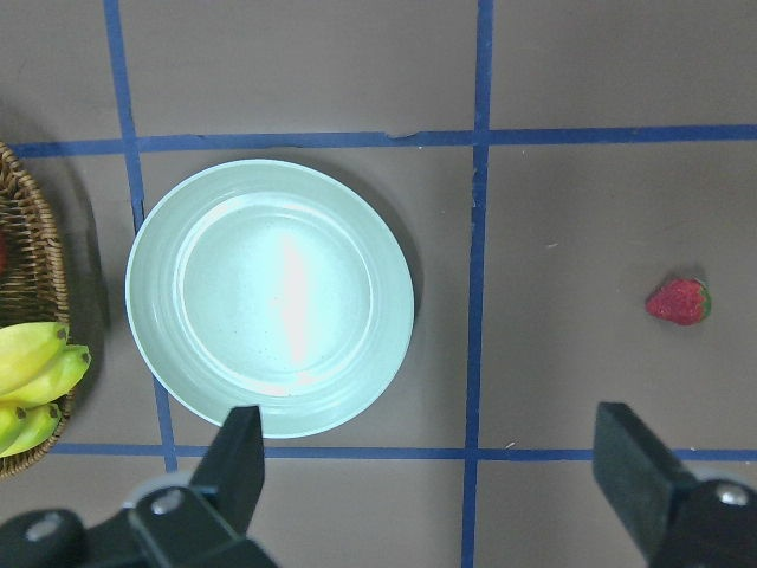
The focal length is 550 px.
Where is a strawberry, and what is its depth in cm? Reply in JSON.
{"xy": [681, 302], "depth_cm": 36.5}
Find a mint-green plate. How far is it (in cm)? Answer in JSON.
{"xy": [269, 286], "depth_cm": 39.7}
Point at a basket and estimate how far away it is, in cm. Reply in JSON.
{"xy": [32, 281], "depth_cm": 40.2}
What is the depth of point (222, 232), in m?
0.386
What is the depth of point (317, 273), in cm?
39.2
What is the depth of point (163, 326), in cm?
39.9
